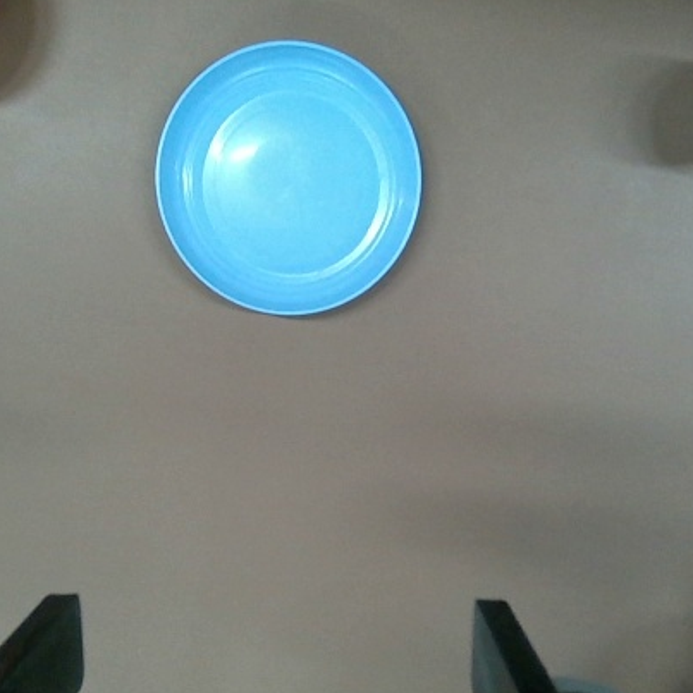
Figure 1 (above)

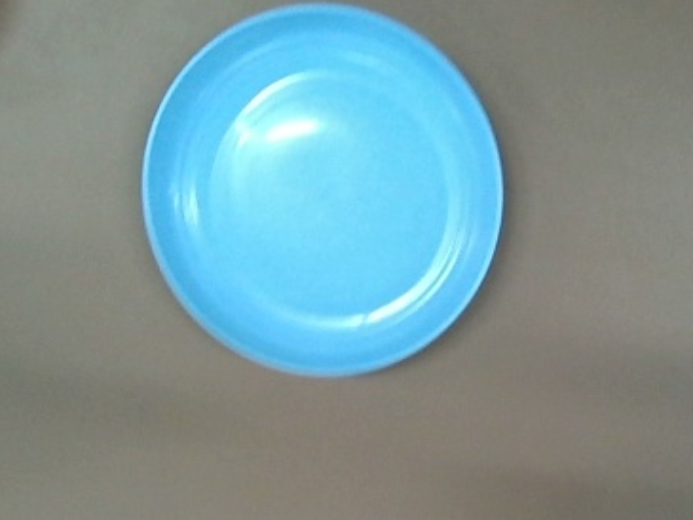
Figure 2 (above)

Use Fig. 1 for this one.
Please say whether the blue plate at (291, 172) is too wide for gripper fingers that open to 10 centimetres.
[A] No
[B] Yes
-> [B]
